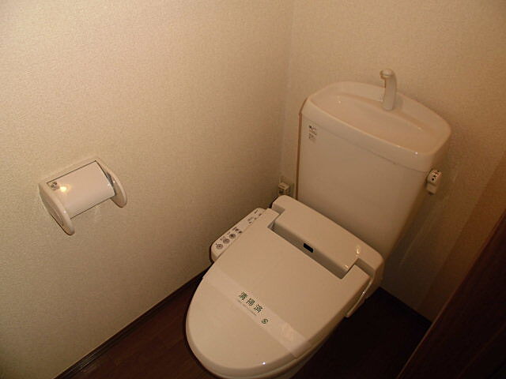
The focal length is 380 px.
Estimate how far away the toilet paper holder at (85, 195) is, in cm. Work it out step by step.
Opposite edges: (48, 212), (116, 176)
Physical size ~ 19.6 cm
Size in pixels = sqrt((116 - 48)**2 + (212 - 176)**2) = 77 px
Depth = focal length * physical size / size in pixels = 380 * 19.6 / 77 = 96.7 cm
